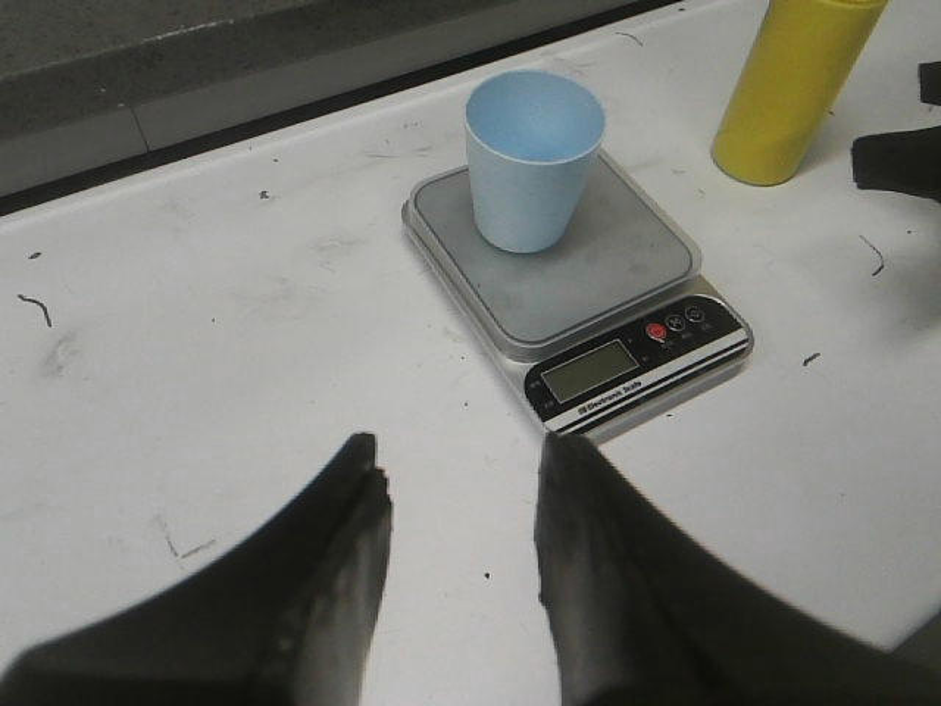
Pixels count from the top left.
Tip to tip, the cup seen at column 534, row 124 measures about 10.1 cm.
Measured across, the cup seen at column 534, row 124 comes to 6.6 cm.
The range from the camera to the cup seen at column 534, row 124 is 42.1 cm.
